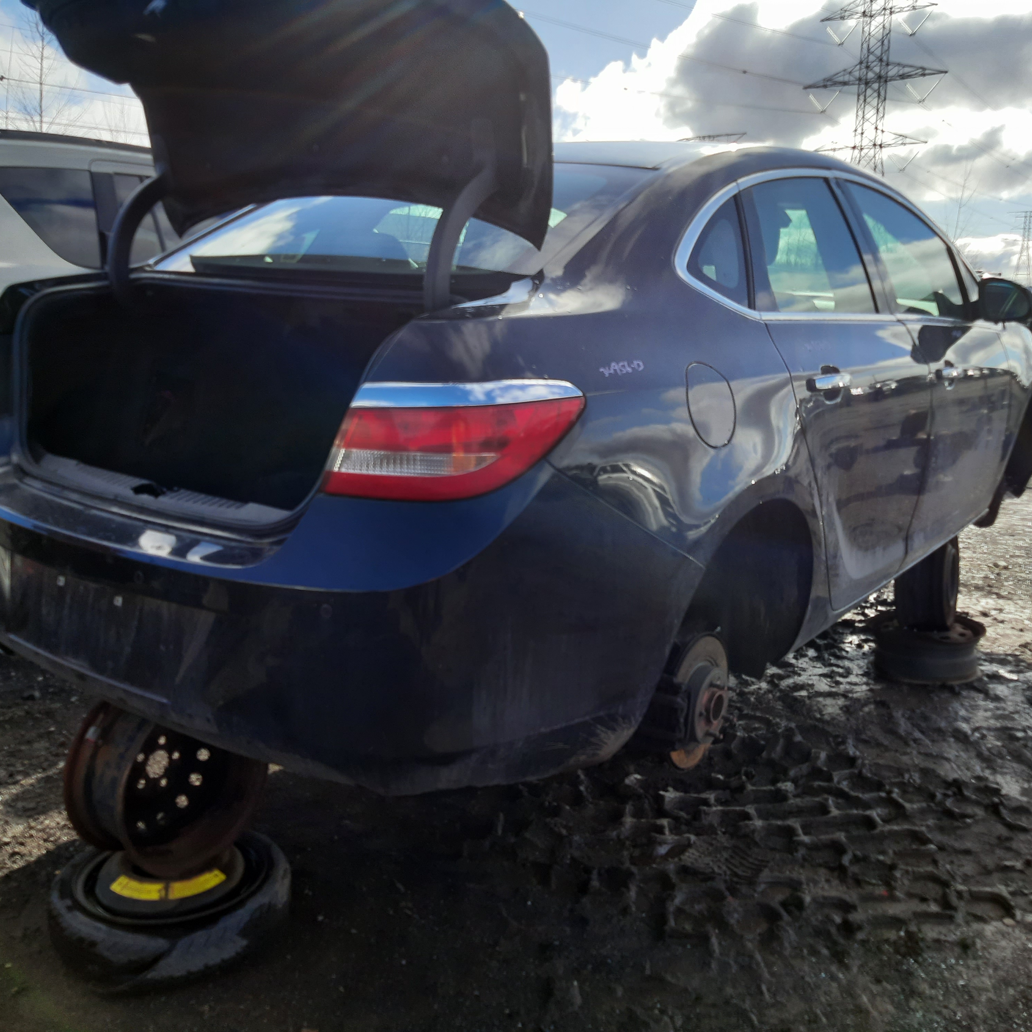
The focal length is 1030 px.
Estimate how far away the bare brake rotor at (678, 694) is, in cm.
236.2
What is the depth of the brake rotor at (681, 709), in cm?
236.2
